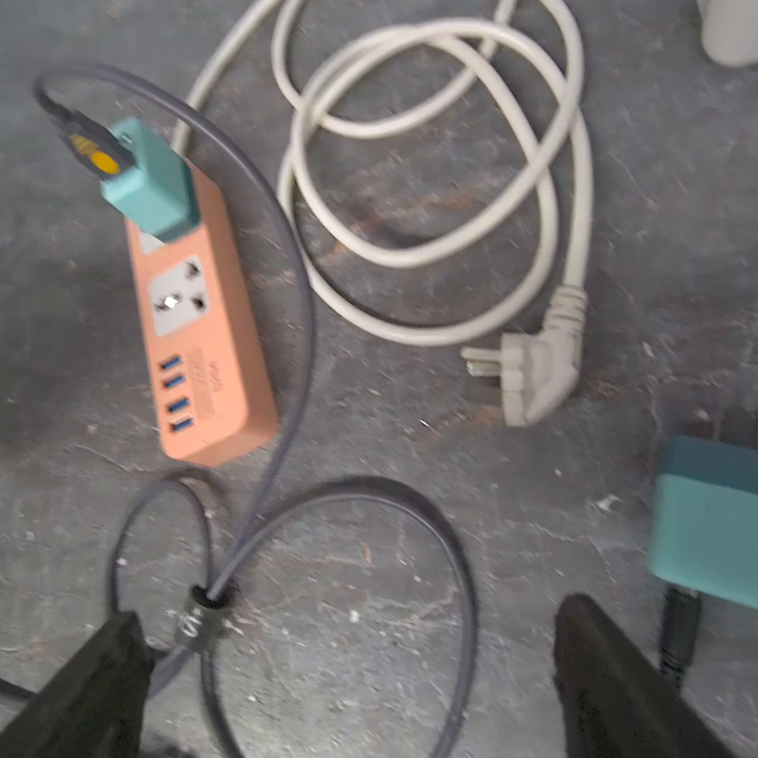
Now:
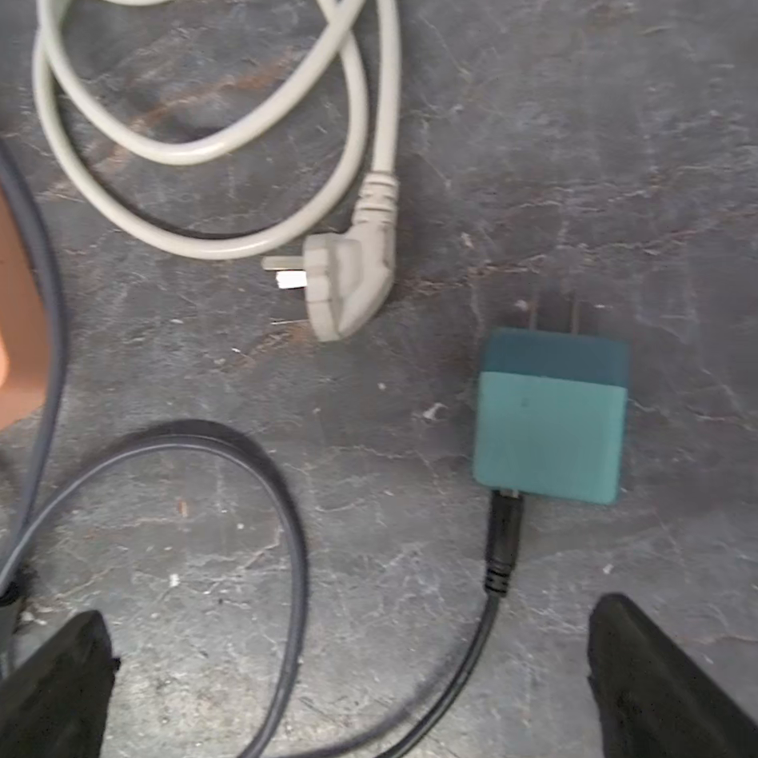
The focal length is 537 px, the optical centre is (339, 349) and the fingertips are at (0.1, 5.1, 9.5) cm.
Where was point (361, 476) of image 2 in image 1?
[534, 552]
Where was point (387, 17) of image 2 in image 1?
[581, 155]
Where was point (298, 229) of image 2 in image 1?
[489, 326]
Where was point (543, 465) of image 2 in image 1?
[725, 572]
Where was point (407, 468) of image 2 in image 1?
[579, 551]
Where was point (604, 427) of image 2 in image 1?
out of view
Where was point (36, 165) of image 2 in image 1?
[270, 256]
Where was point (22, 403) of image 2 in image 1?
[246, 443]
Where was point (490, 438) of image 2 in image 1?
[670, 537]
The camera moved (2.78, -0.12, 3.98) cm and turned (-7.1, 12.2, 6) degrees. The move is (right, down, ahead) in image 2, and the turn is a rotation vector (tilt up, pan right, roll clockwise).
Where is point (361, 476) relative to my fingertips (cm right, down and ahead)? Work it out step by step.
In image 1: (534, 552)
Lens distortion: small
With the camera's turn undone = (534, 552) rotated by (7.1, -12.2, -6) degrees = (423, 457)
Disparity in x = 423 - 361 = 62 px
Pixels from centre = 423 - 339 = 84 px
Depth = (focal length * move right - pixels from centre * move ahead) / disparity = (537 * 2.78 - 84 * 3.98) / 62 = (1492.86 - 334.32) / 62 = 1158.54 / 62 = 18.7 cm
Right of the camera ≈ 0.8 cm
Down from the camera ≈ 4.1 cm
From the fingertips = (right, down, depth) - fingertips = (0.8, 4.1, 18.7) - (0.1, 5.1, 9.5) = (0.7, -1.0, 9.2) cm
Would closing now pinch that exact spot? no
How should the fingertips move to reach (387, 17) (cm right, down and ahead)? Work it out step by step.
In image 1: (581, 155)
Lens distortion: small, but non-square pixels can throw off triangulation
Depth ≈ 20.0 cm
Right of the camera ≈ 1.8 cm
Down from the camera ≈ -11.5 cm
From the fingertips = (right, down, depth) - fingertips = (1.8, -11.5, 20.0) - (0.1, 5.1, 9.5) = (1.7, -16.6, 10.5) cm
Would closing now pinch that exact spot? no
